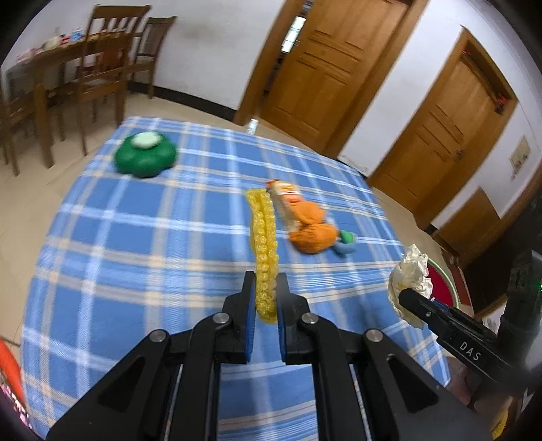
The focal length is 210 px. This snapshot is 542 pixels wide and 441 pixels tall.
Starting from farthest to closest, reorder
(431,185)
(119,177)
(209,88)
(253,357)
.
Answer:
(431,185), (209,88), (119,177), (253,357)

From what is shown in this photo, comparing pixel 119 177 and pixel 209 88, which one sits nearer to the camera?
pixel 119 177

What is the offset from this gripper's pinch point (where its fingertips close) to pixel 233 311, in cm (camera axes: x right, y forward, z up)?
(-1.4, -5.1, -0.1)

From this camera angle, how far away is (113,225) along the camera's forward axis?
0.175 meters

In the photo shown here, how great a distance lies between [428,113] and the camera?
4.266 feet

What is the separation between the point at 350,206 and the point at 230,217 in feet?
0.777

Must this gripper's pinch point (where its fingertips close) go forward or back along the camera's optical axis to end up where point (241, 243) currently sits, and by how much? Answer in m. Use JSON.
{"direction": "forward", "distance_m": 0.095}

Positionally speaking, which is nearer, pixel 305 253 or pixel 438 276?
pixel 305 253

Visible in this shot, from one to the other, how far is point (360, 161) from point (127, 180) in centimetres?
182.8

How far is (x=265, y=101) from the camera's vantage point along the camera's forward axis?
188.6 centimetres

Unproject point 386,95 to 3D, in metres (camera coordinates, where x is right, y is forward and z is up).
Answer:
(0.925, 1.206, 1.009)

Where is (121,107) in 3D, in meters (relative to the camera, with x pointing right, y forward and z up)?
(-1.039, 1.024, 0.825)

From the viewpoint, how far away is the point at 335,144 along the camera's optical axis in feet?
5.484

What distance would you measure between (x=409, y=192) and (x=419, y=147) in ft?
1.752

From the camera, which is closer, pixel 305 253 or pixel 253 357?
pixel 253 357

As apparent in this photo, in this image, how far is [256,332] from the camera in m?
0.167

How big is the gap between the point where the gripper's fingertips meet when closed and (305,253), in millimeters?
128

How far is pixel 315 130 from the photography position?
1.814 meters

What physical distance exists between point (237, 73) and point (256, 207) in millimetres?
1813

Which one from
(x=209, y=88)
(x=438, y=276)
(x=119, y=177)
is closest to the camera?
(x=119, y=177)

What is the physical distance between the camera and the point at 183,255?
19.0 centimetres

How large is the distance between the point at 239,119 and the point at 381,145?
1270mm

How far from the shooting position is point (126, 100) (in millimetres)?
1437

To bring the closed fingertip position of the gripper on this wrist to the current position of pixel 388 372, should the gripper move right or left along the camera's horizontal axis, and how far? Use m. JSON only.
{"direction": "right", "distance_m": 0.036}

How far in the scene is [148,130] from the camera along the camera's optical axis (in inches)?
11.85

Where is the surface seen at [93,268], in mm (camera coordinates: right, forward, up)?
(-163, 140, -41)

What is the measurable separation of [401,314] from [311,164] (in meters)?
0.344
